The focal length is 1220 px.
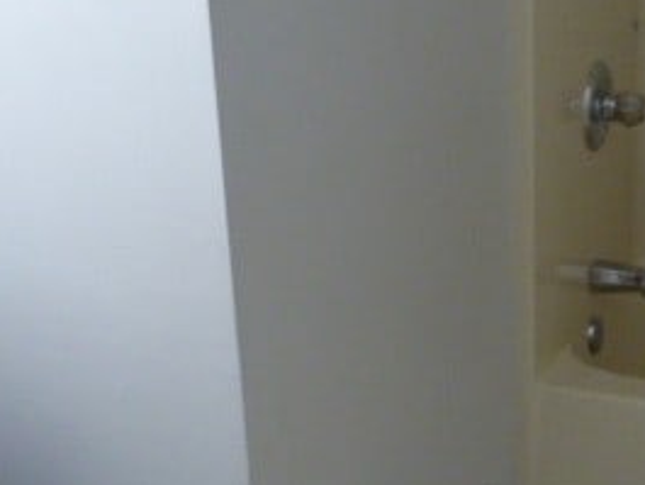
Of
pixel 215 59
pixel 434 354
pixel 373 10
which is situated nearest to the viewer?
pixel 215 59

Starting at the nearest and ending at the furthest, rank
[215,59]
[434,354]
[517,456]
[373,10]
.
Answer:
[215,59]
[373,10]
[434,354]
[517,456]

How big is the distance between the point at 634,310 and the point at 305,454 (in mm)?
1261

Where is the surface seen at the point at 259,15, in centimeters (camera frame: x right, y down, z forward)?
(-6, -21, 116)

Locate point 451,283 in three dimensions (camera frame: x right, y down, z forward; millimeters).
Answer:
(176, 56, 1655)

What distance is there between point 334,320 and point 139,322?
0.81ft

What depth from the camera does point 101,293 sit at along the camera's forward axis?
1226 millimetres

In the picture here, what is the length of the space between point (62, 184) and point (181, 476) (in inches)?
12.5

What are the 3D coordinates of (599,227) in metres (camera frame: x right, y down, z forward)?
(0.50, -0.03, 2.19)

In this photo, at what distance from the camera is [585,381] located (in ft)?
6.23

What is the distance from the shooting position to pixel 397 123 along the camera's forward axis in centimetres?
146

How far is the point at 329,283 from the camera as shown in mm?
1346

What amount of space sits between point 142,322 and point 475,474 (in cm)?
78

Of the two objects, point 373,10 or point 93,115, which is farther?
point 373,10

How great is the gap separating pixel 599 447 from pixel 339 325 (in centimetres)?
69

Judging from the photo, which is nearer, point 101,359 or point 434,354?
point 101,359

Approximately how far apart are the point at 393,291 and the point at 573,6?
2.18 feet

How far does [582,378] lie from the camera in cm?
191

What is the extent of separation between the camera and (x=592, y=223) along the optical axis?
213 centimetres

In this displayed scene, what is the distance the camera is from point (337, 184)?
134 centimetres

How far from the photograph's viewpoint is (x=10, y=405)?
52.4 inches

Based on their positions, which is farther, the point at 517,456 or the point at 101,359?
the point at 517,456

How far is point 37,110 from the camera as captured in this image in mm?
1193
